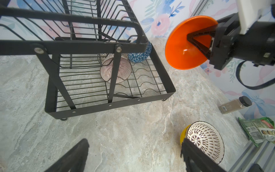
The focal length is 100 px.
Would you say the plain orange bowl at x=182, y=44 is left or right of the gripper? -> Right
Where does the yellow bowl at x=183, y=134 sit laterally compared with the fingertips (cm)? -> Right by 16.2 cm
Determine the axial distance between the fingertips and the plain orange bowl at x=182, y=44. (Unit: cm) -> 20.7 cm
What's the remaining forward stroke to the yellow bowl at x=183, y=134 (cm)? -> 15.6 cm
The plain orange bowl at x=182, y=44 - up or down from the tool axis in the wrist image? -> Up
